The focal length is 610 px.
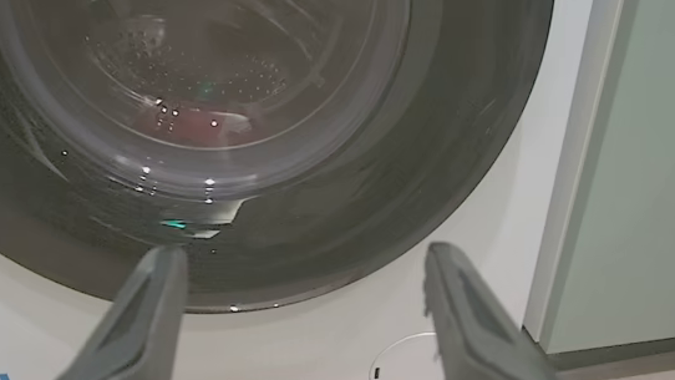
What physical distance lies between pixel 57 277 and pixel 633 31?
516 millimetres

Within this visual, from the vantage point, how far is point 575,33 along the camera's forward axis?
493 millimetres

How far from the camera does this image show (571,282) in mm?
646

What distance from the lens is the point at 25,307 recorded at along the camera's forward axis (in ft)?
1.797

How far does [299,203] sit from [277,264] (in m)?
0.058

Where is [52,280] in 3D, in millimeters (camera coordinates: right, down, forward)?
(-237, 76, 501)

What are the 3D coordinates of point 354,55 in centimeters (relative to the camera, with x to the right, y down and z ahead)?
(1.3, -10.9, 49.7)

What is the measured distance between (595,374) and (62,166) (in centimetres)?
67.9

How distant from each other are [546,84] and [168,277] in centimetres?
47.4

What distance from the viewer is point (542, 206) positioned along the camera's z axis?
0.580 metres

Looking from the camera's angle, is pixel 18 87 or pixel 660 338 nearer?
pixel 18 87

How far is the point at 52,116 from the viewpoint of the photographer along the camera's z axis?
476 millimetres

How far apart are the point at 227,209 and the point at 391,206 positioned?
0.457 feet

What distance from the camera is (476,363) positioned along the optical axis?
82mm

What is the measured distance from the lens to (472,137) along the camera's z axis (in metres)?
0.487

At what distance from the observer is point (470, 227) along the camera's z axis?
577 millimetres

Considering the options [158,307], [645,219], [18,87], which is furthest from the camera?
[645,219]

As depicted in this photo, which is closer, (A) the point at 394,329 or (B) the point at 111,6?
(B) the point at 111,6

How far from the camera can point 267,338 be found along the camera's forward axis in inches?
24.05

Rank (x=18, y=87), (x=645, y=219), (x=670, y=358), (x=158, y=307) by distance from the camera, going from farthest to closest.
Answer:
(x=670, y=358)
(x=645, y=219)
(x=18, y=87)
(x=158, y=307)

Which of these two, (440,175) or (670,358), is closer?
(440,175)

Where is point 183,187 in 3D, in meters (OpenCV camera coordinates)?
(-0.134, -0.002, 0.529)

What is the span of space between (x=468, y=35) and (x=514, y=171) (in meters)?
0.152
